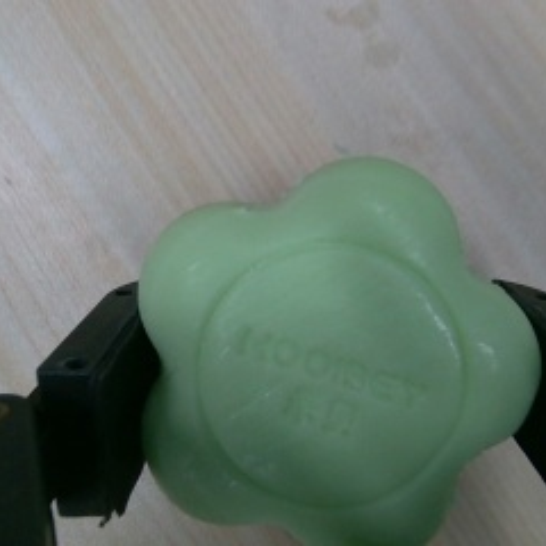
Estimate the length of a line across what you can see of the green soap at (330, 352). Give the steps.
Real size ≈ 5.2 cm
Edge pixels: (162, 357), (535, 346)
Size in the image = sqrt((535 - 162)^2 + (357 - 346)^2) = 373 px
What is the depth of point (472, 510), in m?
0.122
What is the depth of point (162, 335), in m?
0.068
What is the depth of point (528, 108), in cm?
11.9
